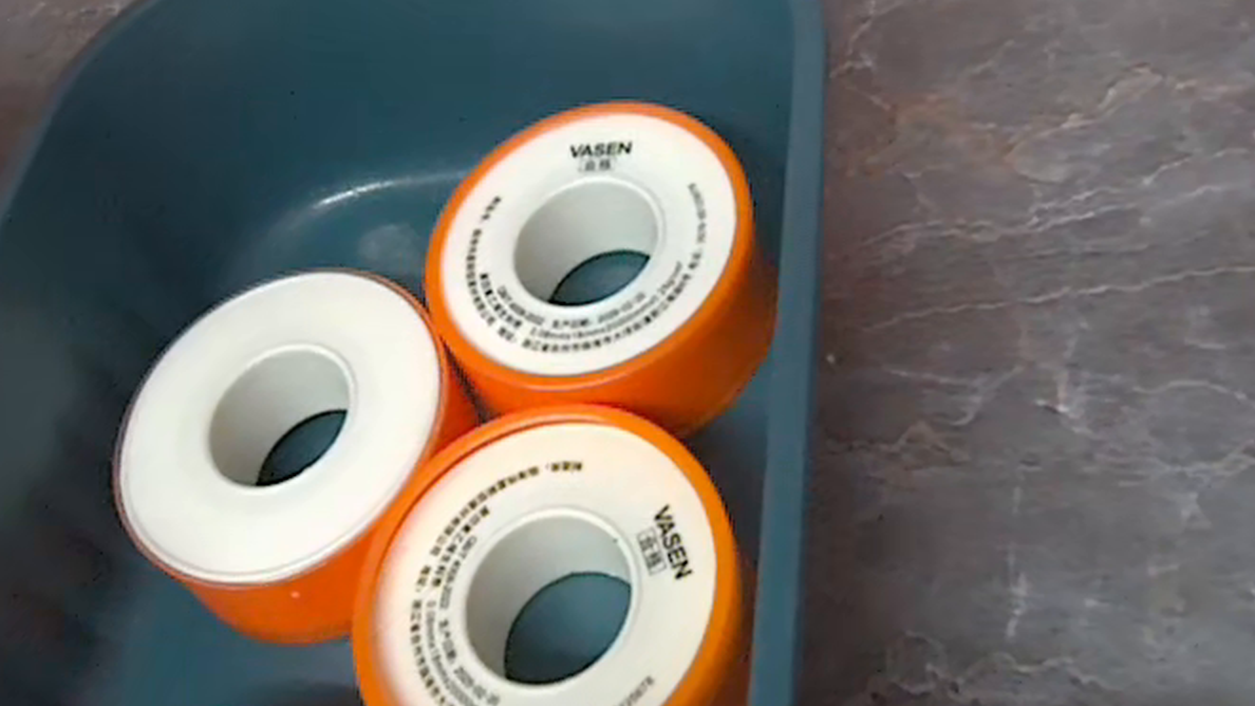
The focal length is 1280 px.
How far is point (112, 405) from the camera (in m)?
0.28
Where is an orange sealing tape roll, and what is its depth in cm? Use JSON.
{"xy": [616, 192], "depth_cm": 26.6}
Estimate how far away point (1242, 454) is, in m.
0.24
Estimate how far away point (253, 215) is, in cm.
31.3
